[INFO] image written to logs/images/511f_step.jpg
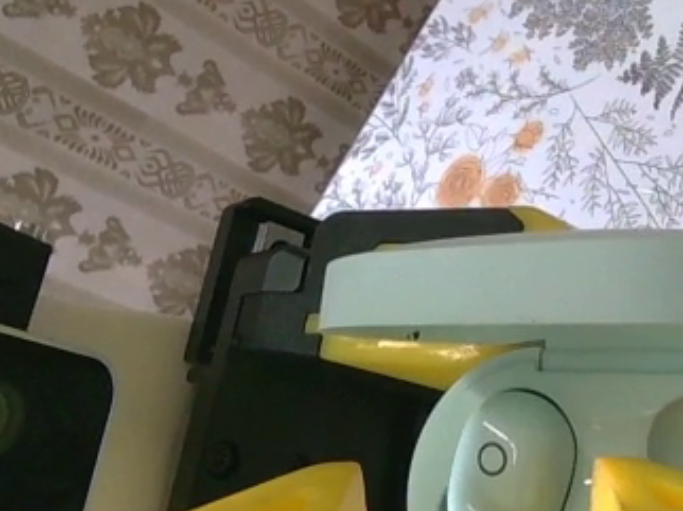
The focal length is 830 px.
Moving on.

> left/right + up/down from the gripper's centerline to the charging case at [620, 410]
1.8 centimeters to the right, then 0.2 centimeters up
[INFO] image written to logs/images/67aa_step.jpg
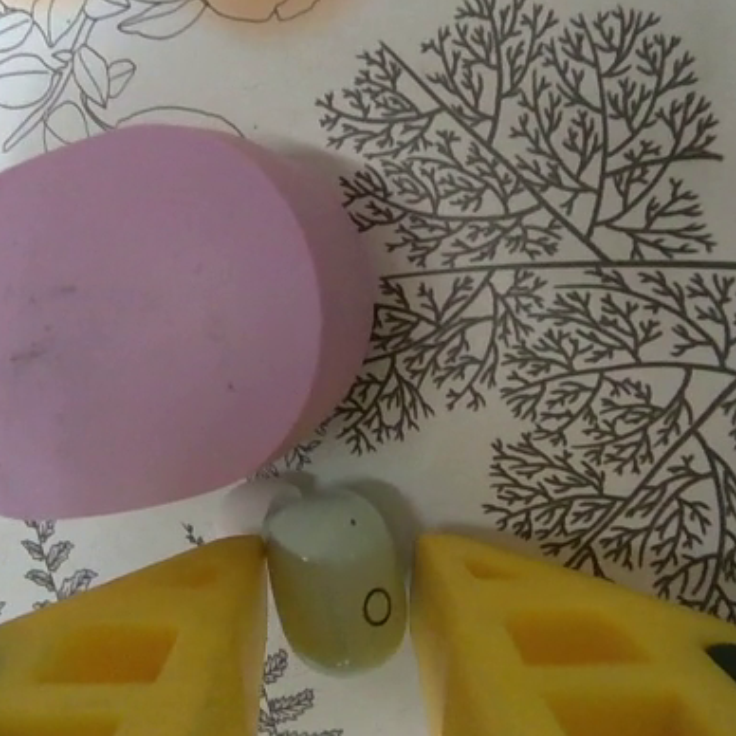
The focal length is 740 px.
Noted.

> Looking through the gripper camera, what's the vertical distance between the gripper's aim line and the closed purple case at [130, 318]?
3.6 centimeters up
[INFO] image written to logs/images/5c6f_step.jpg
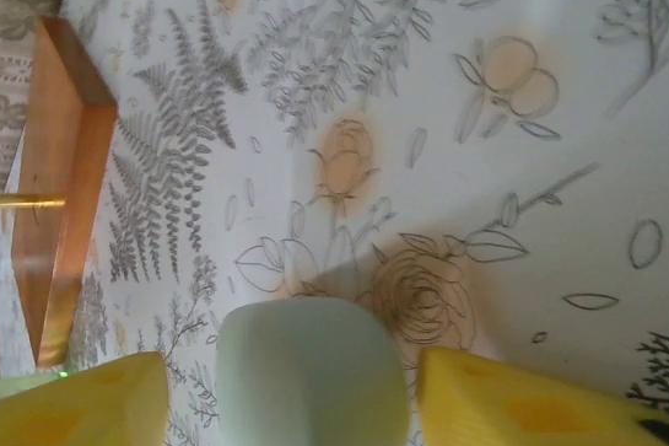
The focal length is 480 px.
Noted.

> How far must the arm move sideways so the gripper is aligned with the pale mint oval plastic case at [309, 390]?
0.3 centimeters to the right
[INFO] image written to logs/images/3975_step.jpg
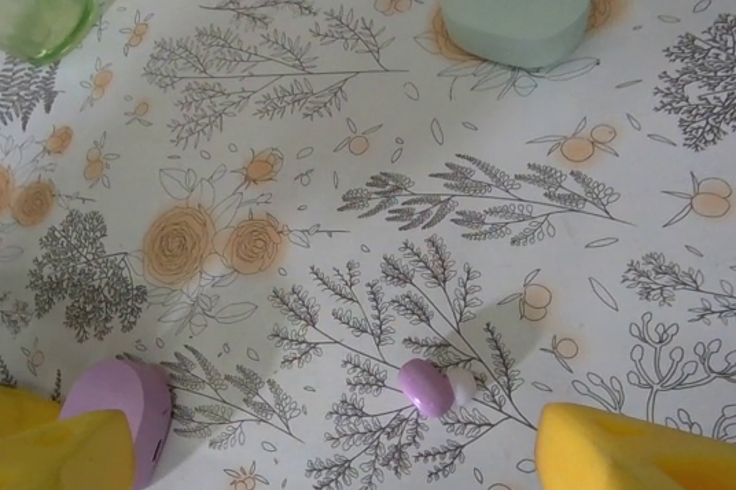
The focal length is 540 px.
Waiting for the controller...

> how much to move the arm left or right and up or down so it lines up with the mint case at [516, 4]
7.4 centimeters to the right, then 6.4 centimeters up
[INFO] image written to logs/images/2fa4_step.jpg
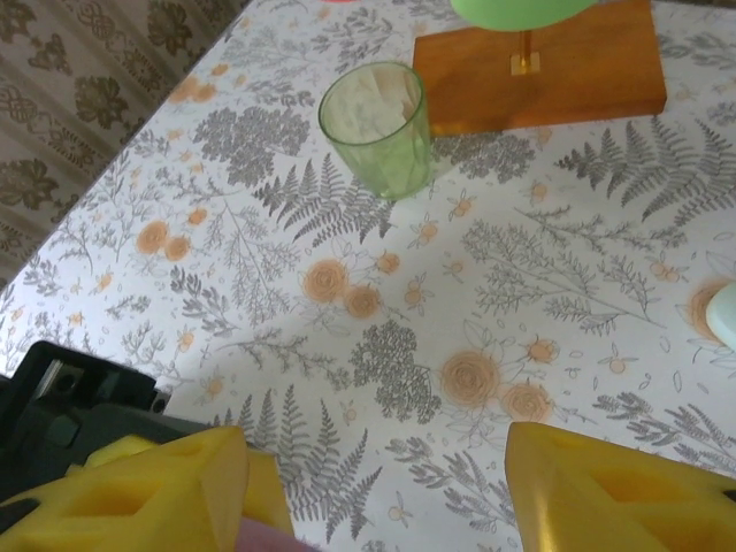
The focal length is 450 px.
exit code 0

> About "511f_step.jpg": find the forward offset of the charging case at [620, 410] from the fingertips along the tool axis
1.3 centimeters
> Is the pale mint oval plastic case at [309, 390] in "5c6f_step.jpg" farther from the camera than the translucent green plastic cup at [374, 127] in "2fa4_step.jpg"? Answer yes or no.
No
